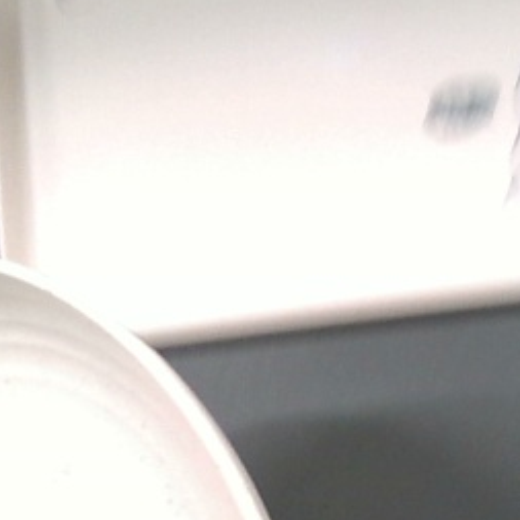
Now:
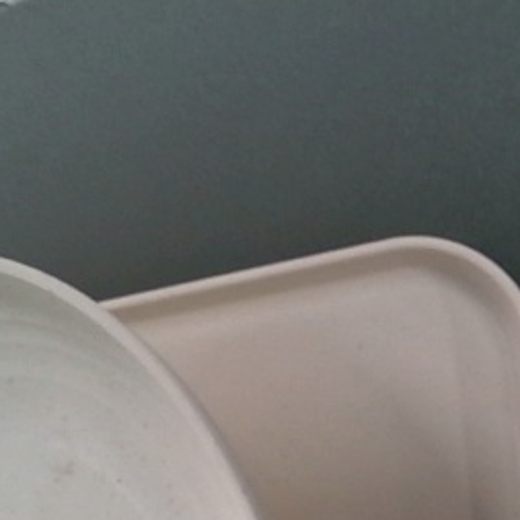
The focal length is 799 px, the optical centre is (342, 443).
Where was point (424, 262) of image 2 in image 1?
out of view
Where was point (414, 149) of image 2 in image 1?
out of view
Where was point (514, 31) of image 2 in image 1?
out of view
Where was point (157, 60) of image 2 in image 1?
out of view
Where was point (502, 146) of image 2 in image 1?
out of view
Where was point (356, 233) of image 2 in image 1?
out of view
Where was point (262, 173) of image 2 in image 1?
out of view
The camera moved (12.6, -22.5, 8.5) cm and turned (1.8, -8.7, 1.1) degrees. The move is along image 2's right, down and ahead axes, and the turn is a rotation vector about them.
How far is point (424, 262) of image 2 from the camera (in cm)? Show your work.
In image 1: out of view, so can't triangulate
Depth: about 21.0 cm
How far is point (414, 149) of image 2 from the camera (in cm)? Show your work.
In image 1: out of view, so can't triangulate
Depth: about 21.9 cm
